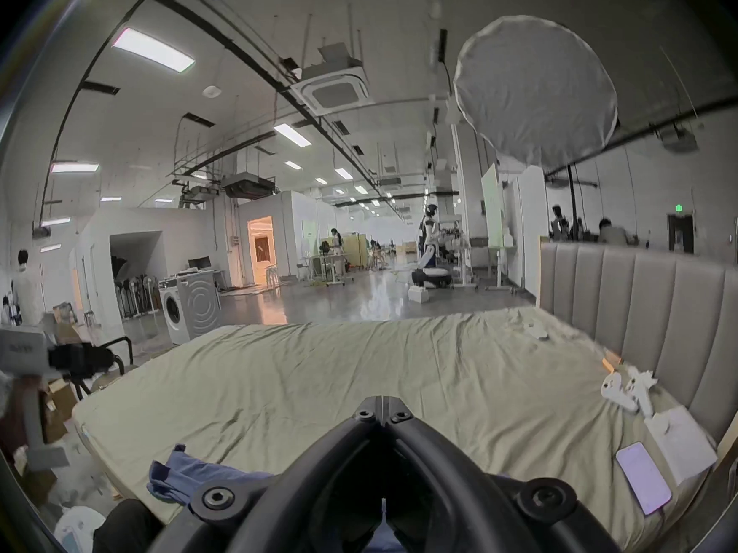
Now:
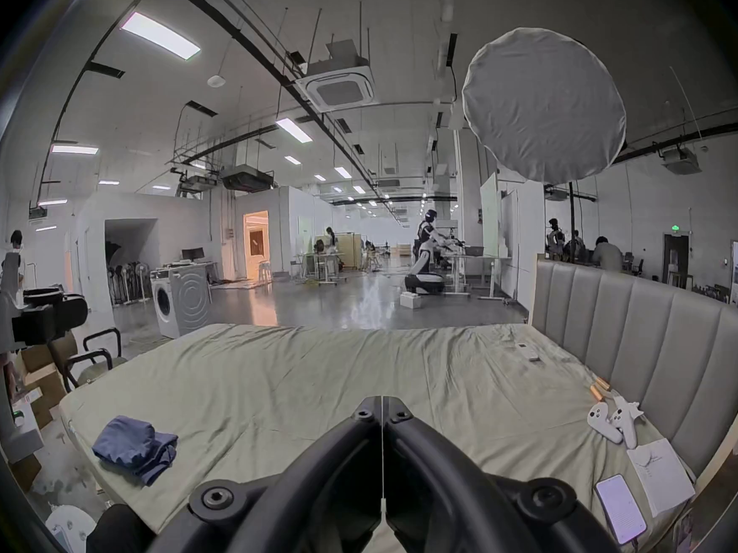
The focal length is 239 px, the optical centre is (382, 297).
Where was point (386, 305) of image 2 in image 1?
[395, 301]
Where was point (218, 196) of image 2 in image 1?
[221, 205]
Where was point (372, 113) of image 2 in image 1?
[369, 113]
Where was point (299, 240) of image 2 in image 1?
[305, 243]
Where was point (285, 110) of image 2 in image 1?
[283, 115]
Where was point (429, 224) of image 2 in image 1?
[431, 218]
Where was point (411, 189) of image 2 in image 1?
[412, 186]
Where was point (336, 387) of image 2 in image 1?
[347, 374]
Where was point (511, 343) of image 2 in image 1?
[520, 324]
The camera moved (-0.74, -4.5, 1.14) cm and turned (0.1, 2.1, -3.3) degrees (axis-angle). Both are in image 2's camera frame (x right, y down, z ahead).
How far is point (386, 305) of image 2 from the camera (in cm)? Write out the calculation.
Match in image 1: (395, 301)
Lens distortion: small
With the camera's turn undone = (395, 301) rotated by (-0.1, -2.1, 3.3) degrees = (386, 302)
Shift in y = 302 - 305 = -3 px, too small to triangulate
Estimated depth: about 377.9 cm
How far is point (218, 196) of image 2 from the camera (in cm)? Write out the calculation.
Match in image 1: (221, 205)
Lens distortion: too large to triangulate
Estimated depth: about 616.8 cm
